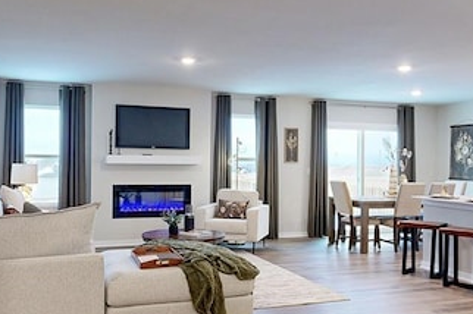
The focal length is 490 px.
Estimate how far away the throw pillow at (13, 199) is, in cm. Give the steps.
Edges: (7, 185), (7, 212)
True size ≈ 29.5 cm
Apparent size = 212 − 185 = 27 px
Depth = focal length × true size ÷ apparent size = 490 × 29.5 ÷ 27 = 535.4 cm
